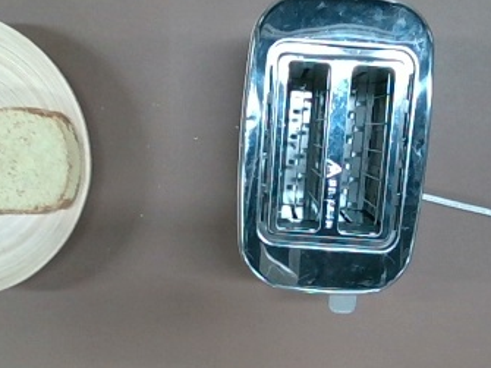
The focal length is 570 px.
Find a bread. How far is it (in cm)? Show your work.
Pixel: (13, 156)
Edge pixels: (13, 107), (13, 213)
Span in the image = 213 - 107 = 106 px
True span ~ 11.7 cm
Distance from the camera = focal length * true span / span in the image = 570 * 11.7 / 106 = 62.9 cm
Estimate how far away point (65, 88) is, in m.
0.61
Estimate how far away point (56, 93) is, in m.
0.61
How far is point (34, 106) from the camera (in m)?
0.63
